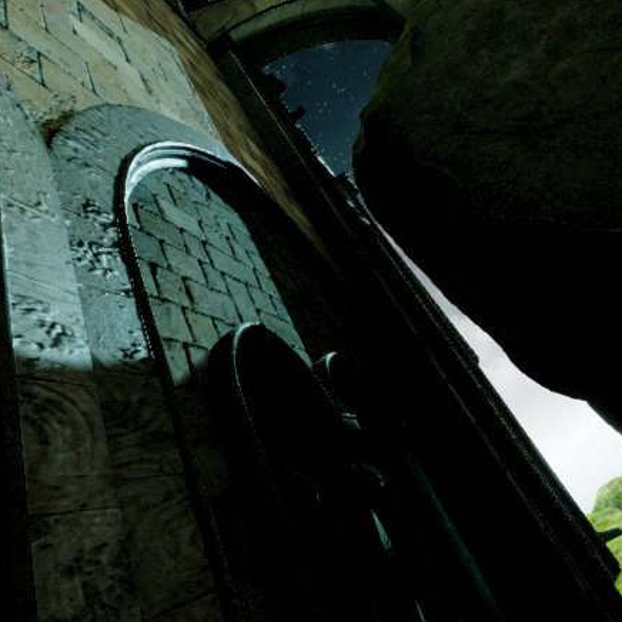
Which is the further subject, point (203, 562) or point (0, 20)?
point (0, 20)

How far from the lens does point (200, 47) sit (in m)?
8.04

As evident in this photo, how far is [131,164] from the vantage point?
7.84 feet

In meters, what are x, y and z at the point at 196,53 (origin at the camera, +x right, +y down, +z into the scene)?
(-1.86, -4.22, 7.20)

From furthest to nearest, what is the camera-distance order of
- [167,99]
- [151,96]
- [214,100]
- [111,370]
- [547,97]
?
[214,100] > [167,99] > [151,96] > [547,97] > [111,370]

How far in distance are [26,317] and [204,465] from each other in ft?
2.61

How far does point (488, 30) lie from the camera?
12.4ft

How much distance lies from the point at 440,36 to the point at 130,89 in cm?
292

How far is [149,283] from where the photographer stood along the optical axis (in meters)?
2.18

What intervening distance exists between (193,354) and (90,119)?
1379 millimetres

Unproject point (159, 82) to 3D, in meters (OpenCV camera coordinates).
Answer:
(-1.42, -2.18, 4.23)

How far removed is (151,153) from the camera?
9.35 ft

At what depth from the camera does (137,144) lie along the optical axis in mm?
2687

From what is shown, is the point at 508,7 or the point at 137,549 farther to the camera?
the point at 508,7

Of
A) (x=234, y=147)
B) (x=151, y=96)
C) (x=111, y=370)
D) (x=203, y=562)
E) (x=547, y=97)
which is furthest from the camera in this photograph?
(x=234, y=147)

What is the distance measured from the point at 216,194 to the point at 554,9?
130 inches

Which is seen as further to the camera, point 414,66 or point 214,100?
point 214,100

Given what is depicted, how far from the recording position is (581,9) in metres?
3.31

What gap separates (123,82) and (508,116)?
2944mm

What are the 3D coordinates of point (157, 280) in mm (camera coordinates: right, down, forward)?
(-718, -165, 2250)

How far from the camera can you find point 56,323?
1412 millimetres

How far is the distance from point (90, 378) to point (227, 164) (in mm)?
3149

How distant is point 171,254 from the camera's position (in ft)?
8.27
